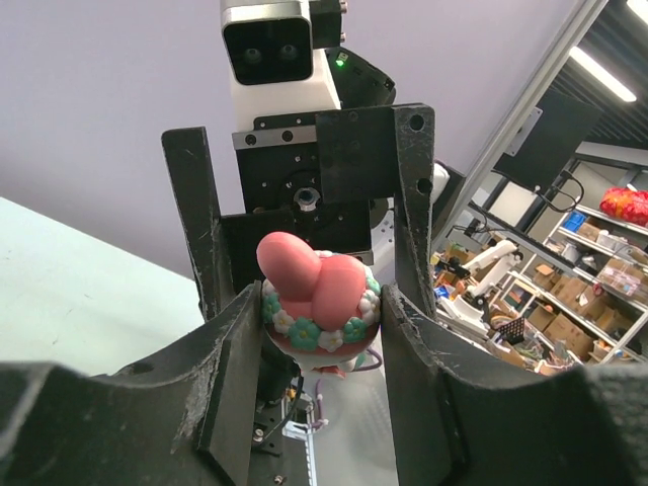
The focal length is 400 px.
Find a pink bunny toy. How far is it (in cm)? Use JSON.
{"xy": [320, 294], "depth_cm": 12.7}
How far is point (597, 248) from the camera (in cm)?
374.6
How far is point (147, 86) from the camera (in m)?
0.682
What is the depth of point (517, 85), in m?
0.754
